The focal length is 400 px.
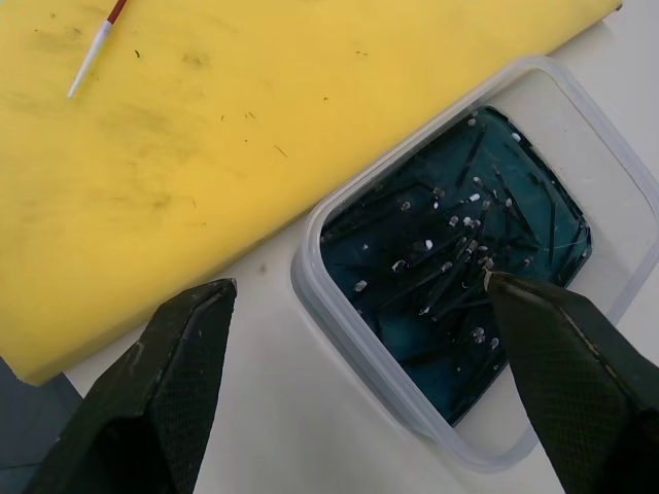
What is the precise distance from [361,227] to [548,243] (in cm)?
13.2

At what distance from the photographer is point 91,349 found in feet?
0.522

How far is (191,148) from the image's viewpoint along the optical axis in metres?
0.192

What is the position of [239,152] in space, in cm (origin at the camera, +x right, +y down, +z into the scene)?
(-4.5, -4.5, 20.0)

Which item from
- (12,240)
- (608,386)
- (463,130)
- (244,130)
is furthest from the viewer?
(463,130)

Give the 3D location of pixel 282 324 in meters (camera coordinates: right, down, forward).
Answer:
(-0.023, 0.040, 0.199)

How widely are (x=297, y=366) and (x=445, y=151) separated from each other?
15.3 centimetres

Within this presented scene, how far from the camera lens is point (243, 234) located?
0.625 feet

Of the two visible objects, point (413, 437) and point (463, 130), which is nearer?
point (413, 437)

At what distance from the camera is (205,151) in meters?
0.194

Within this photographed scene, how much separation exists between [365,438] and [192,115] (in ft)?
0.597

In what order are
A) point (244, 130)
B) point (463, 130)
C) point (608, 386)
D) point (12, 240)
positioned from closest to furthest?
point (608, 386) → point (12, 240) → point (244, 130) → point (463, 130)

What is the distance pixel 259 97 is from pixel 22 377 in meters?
0.163

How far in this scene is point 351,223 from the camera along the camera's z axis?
213 millimetres

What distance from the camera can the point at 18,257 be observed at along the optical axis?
15.8 cm

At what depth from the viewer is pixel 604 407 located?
0.204ft

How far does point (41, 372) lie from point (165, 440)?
12.5 cm

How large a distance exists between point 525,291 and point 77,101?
0.650 feet

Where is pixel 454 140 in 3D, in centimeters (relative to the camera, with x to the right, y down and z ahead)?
(7.8, -6.4, 24.9)

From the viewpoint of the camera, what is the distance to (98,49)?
0.619ft

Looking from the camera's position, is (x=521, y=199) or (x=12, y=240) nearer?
(x=12, y=240)

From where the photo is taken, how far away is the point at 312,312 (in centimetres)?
20.1

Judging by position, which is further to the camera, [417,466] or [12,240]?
[417,466]
